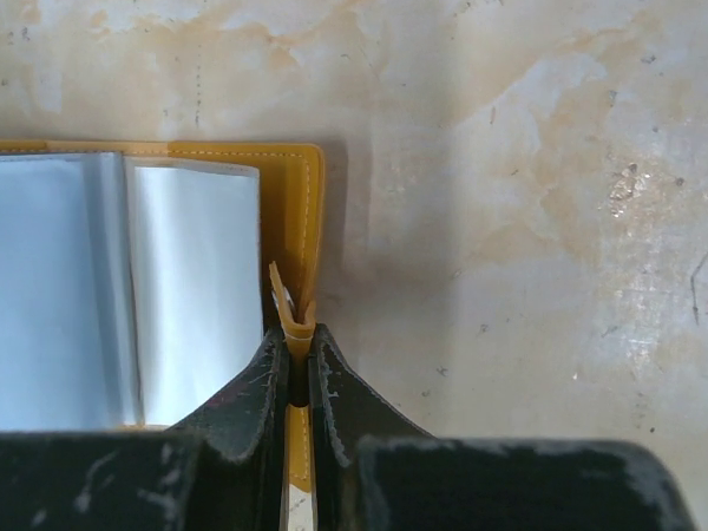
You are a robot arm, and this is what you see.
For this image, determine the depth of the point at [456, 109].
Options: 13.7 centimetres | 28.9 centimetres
13.7 centimetres
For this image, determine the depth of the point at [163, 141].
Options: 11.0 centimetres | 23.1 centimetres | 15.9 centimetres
15.9 centimetres
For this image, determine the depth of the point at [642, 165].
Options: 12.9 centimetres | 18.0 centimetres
12.9 centimetres
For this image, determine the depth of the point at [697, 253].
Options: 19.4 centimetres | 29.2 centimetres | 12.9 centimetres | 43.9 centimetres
12.9 centimetres
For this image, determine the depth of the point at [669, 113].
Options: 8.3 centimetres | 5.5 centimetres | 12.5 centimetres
12.5 centimetres
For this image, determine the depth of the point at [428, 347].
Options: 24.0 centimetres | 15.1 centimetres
15.1 centimetres
